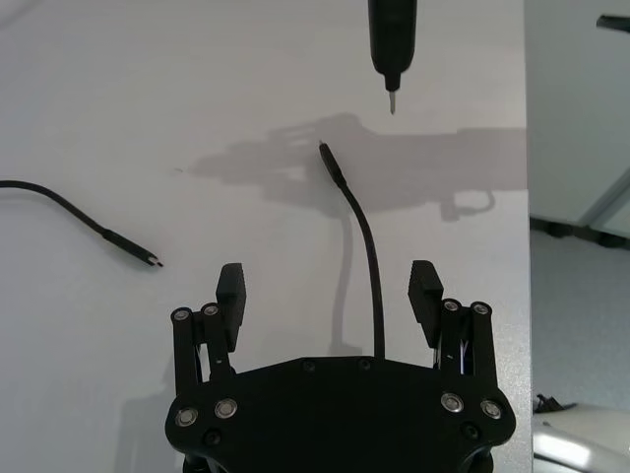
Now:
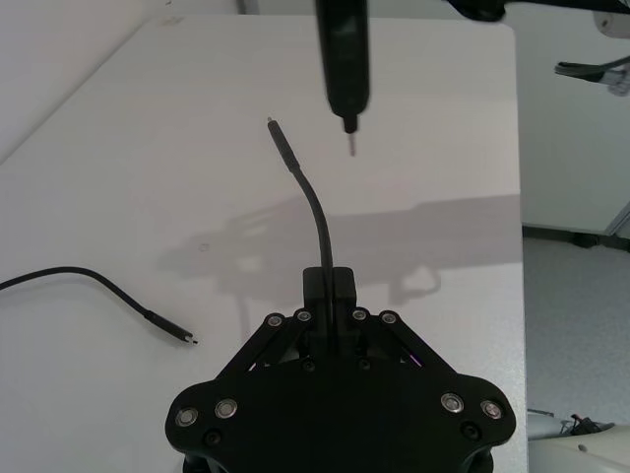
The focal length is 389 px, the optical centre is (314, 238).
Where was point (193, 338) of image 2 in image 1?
[158, 260]
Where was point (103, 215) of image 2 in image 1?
[61, 129]
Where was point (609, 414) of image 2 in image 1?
[571, 395]
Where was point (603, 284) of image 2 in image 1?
[573, 273]
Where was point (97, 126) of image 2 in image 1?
[60, 38]
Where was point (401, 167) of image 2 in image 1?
[402, 103]
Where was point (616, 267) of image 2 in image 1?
[586, 258]
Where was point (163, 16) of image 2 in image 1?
out of view
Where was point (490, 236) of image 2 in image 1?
[497, 178]
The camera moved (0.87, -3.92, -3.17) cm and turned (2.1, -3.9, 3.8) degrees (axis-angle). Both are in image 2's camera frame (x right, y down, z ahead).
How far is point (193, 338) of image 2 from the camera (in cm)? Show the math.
In image 1: (158, 260)
Lens distortion: small
Without the rotation = (158, 260) rotated by (-2.1, 3.9, -3.8) degrees = (190, 283)
Shift in y = 283 - 338 = -55 px
Pixels from centre = 283 - 238 = 45 px
Depth = (focal length * move down - pixels from centre * move ahead) / shift = (389 * (-3.92) - 45 * (-3.17)) / (-55) = (-1524.88 - (-142.65)) / (-55) = -1382.23 / (-55) = 25.1 cm
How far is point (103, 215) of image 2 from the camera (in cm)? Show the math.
In image 1: (61, 129)
Lens distortion: small
Without the rotation = (61, 129) rotated by (-2.1, 3.9, -3.8) degrees = (93, 164)
Shift in y = 164 - 215 = -51 px
Pixels from centre = 164 - 238 = -74 px
Depth = (focal length * move down - pixels from centre * move ahead) / shift = (389 * (-3.92) - (-74) * (-3.17)) / (-51) = (-1524.88 - 234.58) / (-51) = -1759.46 / (-51) = 34.5 cm
